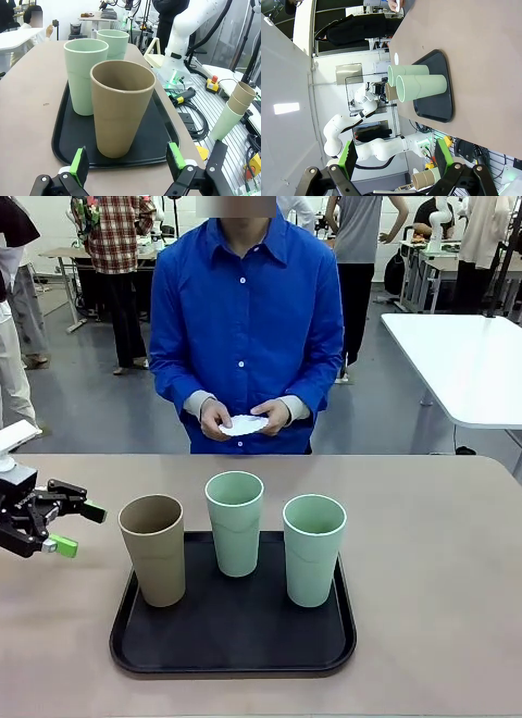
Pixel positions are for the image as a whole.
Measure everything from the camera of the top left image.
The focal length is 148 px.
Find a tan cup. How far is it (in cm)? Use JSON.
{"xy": [120, 110], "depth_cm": 17.4}
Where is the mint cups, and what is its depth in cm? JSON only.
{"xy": [84, 75], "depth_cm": 25.8}
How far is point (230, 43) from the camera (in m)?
2.413
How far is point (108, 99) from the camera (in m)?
0.166
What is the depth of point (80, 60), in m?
0.235
